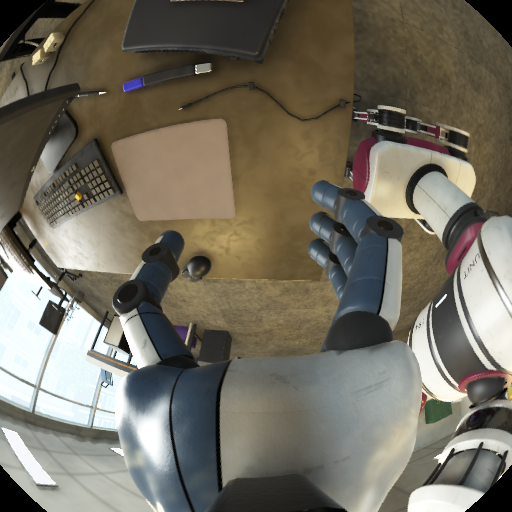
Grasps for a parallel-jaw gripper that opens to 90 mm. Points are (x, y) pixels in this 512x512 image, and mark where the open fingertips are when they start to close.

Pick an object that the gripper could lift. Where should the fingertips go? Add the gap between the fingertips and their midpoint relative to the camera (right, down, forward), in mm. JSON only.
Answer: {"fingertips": [[165, 64], [167, 87]], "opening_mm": 44, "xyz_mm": [-144, -289, 203]}

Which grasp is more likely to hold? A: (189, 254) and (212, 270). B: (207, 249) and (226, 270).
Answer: A

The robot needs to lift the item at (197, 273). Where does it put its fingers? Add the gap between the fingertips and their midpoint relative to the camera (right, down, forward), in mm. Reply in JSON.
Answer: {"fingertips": [[182, 265], [213, 267]], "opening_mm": 90, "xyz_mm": [-157, 27, 520]}

